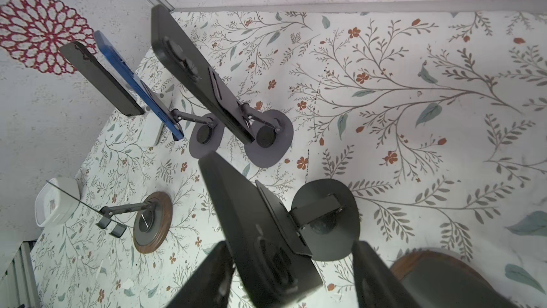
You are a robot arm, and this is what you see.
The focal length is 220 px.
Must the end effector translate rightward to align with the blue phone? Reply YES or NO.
NO.
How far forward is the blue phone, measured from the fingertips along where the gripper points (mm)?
171 millimeters from the fingertips.
